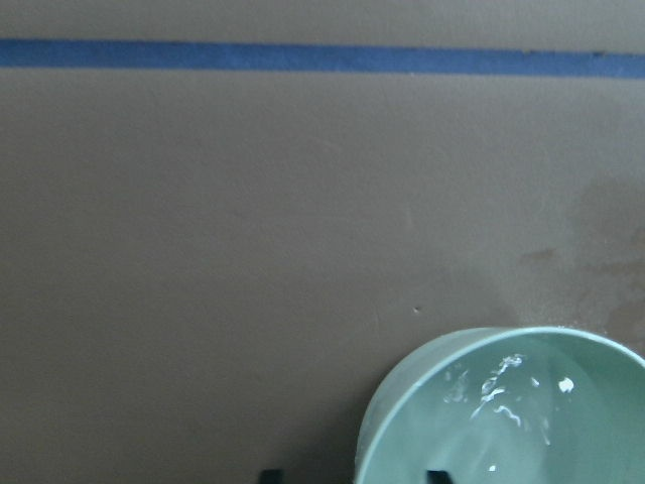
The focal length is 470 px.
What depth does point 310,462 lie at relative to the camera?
0.599 ft

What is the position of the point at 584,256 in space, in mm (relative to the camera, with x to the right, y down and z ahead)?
(106, 5, 191)

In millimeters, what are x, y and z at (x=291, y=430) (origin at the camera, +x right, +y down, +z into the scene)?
(-12, 71, 181)

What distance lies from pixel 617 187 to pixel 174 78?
0.178 metres

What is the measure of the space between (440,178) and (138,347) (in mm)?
130

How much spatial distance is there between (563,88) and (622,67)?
27 millimetres

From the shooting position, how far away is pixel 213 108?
0.169 metres

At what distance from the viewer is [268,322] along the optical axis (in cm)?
17.7

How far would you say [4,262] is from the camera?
16.4 centimetres

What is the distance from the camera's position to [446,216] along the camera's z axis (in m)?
0.183

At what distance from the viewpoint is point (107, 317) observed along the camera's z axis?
169 millimetres

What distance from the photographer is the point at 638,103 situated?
0.190 metres

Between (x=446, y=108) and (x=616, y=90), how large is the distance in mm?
72

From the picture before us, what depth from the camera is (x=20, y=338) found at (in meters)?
0.166

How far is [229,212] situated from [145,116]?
0.146 feet

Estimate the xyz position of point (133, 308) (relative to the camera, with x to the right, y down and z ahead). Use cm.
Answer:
(-6.9, 2.3, 17.0)

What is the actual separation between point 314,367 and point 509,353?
0.248 ft

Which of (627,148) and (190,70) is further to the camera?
(627,148)

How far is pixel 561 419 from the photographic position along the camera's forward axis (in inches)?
7.39
